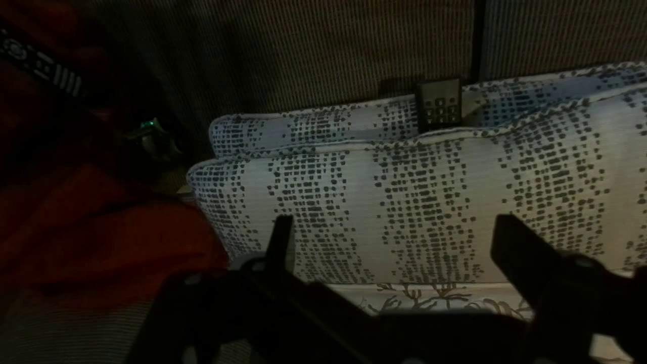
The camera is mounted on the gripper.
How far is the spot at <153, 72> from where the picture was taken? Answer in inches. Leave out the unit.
20.3
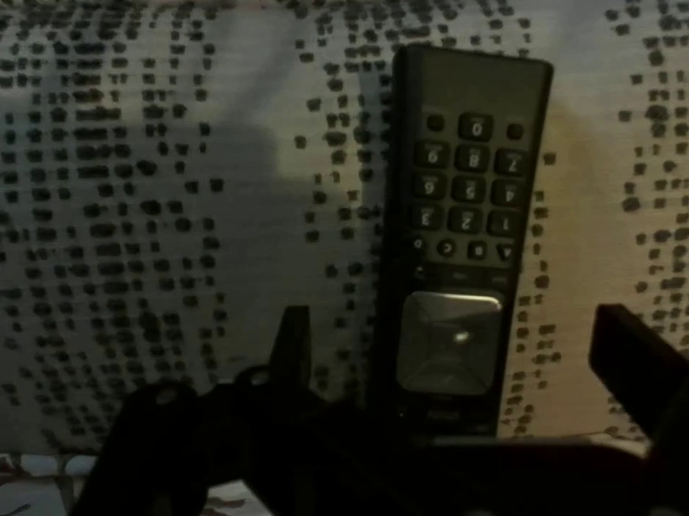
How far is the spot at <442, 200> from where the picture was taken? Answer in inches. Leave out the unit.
6.6
